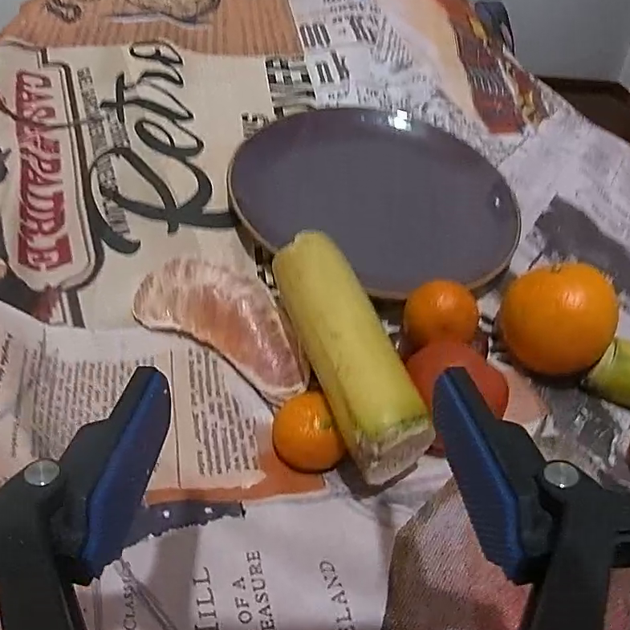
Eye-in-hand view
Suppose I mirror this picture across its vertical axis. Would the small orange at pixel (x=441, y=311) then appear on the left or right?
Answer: Left
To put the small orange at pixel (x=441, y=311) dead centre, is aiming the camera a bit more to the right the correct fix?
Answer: Yes
